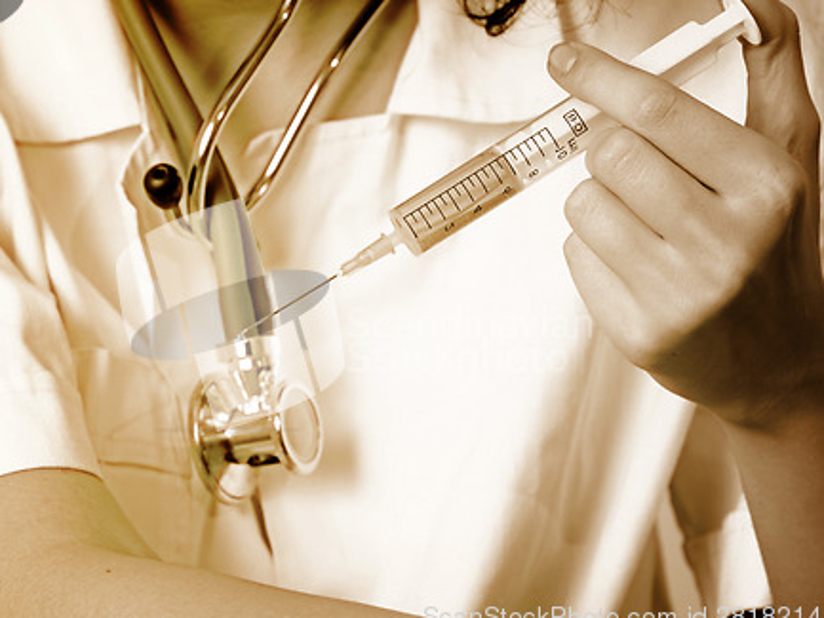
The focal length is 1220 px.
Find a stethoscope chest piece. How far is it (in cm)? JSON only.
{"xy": [252, 423], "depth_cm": 38.6}
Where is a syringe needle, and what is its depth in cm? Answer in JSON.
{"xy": [286, 305], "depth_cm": 40.1}
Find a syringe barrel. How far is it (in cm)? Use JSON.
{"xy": [497, 173], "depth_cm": 40.0}
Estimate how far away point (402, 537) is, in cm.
41.9
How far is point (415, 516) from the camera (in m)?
0.420
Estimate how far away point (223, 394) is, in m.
0.394
